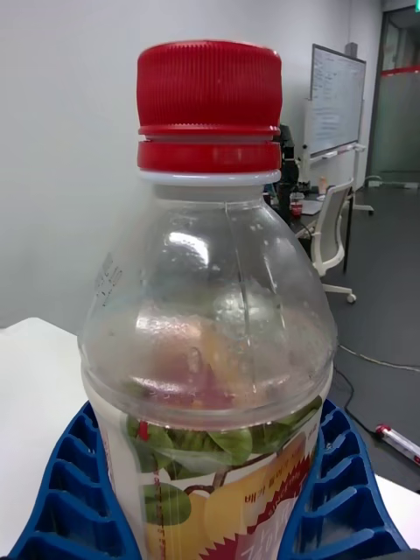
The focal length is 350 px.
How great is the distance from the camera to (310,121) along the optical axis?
303.8 centimetres

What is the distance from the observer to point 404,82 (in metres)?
5.382

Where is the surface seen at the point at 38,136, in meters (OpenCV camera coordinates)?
(-0.702, -0.613, 1.418)

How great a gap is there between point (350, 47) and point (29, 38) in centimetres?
425.2

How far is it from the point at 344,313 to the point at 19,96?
2.250m

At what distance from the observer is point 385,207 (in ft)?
15.987

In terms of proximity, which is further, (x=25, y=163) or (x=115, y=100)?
(x=115, y=100)

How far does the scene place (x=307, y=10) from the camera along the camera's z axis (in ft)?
10.402

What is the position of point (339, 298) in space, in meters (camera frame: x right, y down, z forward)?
(1.020, 0.123, 2.642)

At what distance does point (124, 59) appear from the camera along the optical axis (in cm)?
167.9

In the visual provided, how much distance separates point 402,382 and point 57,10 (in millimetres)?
2346

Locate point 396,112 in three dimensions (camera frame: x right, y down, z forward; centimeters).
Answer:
(313.1, -280.6, 558.4)

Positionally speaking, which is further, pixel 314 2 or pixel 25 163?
pixel 314 2

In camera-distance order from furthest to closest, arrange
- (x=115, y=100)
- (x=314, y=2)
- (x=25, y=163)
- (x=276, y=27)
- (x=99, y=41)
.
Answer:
(x=314, y=2)
(x=276, y=27)
(x=115, y=100)
(x=99, y=41)
(x=25, y=163)

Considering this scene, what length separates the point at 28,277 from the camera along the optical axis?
1529 millimetres

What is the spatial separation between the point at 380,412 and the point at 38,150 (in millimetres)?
1946

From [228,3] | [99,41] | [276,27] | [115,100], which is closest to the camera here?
[99,41]

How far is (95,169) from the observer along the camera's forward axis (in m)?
1.689

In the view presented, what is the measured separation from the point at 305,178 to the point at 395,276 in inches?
45.87

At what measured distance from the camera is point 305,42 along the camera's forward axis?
3.264 metres

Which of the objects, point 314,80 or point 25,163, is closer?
point 25,163

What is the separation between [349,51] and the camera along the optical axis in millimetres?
4191

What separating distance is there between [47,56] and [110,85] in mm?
327
